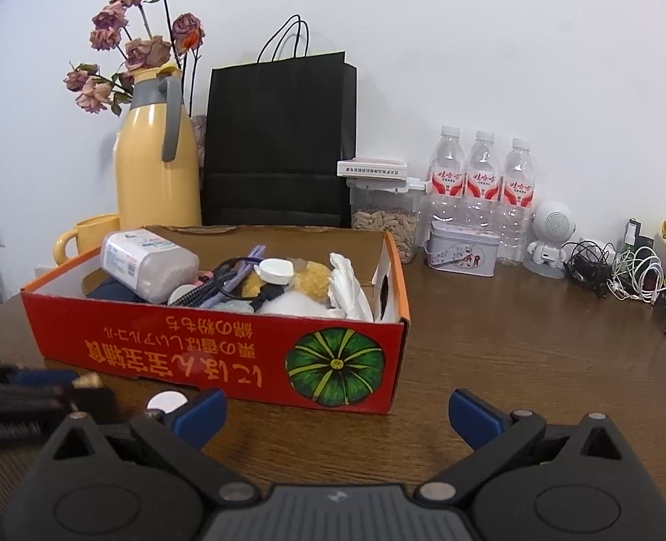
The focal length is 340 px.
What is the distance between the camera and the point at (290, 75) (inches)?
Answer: Around 19.2 inches.
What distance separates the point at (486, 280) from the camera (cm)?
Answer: Around 47.0 centimetres.
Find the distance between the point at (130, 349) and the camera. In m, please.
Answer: Around 0.211 metres.
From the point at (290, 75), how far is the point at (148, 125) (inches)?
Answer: Around 9.2 inches.
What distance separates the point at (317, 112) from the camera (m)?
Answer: Around 0.491 metres.
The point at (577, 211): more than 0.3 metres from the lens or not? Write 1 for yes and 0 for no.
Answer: 1
